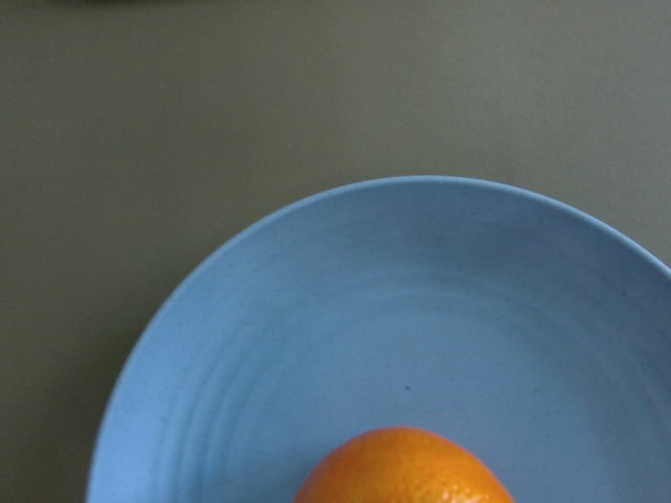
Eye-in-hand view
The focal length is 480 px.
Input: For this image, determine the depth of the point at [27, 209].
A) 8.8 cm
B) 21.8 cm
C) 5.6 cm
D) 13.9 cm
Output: B
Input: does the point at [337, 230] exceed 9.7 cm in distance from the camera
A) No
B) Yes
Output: B
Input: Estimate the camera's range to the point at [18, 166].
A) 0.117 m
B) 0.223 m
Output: B
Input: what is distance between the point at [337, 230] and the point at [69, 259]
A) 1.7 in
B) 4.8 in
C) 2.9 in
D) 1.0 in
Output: B
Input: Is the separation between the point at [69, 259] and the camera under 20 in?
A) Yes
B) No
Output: A
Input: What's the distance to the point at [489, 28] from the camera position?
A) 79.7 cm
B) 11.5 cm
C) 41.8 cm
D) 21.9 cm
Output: D
